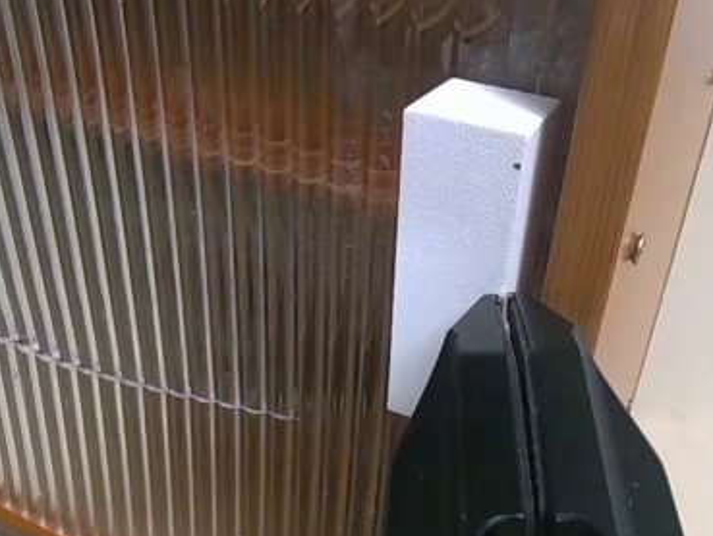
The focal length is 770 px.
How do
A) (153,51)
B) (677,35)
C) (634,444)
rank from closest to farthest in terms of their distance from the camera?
(634,444), (677,35), (153,51)

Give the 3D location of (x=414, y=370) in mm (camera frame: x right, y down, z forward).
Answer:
(9, 15, 114)

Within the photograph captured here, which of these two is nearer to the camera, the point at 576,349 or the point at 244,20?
the point at 576,349

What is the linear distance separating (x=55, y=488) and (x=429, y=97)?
0.562ft

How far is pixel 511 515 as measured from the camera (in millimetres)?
67

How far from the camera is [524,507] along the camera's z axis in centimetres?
6.7

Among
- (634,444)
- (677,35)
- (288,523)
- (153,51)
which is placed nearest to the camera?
(634,444)

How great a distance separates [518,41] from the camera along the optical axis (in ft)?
0.34

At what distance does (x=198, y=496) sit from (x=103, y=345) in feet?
0.14

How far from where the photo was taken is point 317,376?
0.15 meters

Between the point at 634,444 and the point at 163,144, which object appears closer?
the point at 634,444

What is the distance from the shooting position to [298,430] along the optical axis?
0.16m

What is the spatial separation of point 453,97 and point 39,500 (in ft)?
0.60

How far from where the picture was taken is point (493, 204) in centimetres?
10.0

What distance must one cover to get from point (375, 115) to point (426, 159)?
0.064ft

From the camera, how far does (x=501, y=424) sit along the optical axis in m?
0.07

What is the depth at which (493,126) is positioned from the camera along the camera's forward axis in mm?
96

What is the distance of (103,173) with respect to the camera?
16.0cm

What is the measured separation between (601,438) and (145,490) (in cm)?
15.5

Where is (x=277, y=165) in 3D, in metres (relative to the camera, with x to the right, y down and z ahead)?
(-0.013, -0.017, 0.131)

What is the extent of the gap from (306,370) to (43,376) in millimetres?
81

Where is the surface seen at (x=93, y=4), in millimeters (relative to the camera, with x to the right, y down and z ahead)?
(-44, -44, 134)

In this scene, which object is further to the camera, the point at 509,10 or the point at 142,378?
the point at 142,378
